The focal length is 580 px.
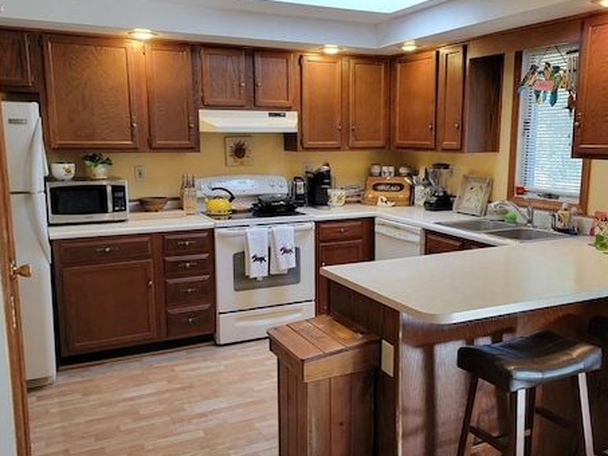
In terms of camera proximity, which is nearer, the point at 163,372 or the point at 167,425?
the point at 167,425

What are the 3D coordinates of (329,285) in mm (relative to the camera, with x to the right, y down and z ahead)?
(116, 256, 2605)

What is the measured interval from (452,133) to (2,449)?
11.4 feet

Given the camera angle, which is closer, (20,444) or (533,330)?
(20,444)

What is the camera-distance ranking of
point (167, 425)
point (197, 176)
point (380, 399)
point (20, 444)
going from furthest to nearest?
point (197, 176)
point (167, 425)
point (380, 399)
point (20, 444)

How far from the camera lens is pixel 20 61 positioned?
3.74 metres

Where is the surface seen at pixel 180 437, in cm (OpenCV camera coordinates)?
(-61, 104, 291)

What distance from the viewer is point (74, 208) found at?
3.91 meters

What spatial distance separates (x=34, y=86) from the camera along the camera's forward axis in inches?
150

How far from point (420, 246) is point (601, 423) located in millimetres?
1673

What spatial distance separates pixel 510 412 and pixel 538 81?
7.88 feet

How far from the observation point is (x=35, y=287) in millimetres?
3463

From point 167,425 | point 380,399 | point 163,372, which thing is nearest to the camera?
point 380,399

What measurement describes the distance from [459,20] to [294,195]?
1962mm

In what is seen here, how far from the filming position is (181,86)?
4182 millimetres

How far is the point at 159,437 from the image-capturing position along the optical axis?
115 inches

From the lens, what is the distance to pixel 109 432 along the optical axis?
2995 millimetres

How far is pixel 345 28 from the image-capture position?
167 inches

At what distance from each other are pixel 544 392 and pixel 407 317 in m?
0.80

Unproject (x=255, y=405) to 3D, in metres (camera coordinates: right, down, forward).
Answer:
(-0.27, 0.99, 3.23)

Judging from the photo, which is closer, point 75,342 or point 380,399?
point 380,399

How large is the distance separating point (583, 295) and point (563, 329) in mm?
305

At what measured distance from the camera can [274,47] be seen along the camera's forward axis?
4360 millimetres
